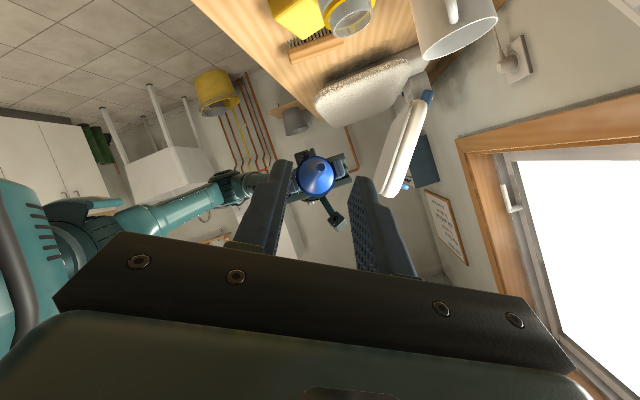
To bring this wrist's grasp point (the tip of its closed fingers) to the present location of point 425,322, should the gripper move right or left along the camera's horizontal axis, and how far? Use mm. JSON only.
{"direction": "right", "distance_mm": 23}

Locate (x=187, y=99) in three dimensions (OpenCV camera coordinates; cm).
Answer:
(-132.0, -100.1, 255.0)

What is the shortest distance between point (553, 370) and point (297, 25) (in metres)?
0.484

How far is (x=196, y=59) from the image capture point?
1.961 m

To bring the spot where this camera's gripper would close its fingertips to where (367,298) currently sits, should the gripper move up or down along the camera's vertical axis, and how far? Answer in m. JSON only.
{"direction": "down", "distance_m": 0.034}

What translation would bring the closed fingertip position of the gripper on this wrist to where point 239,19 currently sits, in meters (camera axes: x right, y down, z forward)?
(-0.128, -0.274, 0.251)

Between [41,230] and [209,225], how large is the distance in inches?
105.42

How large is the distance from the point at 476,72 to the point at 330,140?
5.621ft

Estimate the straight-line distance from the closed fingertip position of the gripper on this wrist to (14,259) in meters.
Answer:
0.282

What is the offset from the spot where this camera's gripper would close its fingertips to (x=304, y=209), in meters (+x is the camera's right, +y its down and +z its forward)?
(-0.157, 0.106, 2.427)

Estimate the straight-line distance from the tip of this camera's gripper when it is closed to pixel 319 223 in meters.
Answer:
2.435

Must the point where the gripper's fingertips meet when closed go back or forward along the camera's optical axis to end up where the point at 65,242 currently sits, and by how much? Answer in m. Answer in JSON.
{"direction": "forward", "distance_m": 0.183}

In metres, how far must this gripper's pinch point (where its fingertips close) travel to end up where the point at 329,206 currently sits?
0.292

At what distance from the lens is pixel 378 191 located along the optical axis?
0.785 metres

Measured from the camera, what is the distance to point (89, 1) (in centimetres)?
123.2

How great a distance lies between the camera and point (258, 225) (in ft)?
0.302

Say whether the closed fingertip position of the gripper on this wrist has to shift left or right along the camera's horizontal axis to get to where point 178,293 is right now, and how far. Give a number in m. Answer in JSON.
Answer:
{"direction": "left", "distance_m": 0.029}

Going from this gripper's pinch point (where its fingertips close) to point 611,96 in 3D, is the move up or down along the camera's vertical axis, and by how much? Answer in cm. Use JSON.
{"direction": "up", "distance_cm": 15.5}

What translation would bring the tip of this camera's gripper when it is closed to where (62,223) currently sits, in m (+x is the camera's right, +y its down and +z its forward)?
(-0.368, 0.044, 0.212)

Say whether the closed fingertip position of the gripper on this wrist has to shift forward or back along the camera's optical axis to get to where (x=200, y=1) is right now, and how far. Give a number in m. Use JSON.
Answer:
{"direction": "forward", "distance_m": 0.193}
